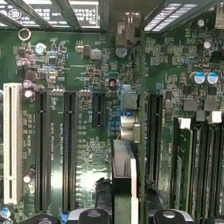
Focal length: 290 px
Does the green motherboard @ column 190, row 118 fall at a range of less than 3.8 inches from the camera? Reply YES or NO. NO.
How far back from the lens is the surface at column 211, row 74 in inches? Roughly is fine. 8
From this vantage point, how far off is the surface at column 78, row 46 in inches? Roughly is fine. 8
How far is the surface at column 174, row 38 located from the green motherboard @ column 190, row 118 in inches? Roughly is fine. 2
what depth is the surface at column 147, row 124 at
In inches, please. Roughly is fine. 8
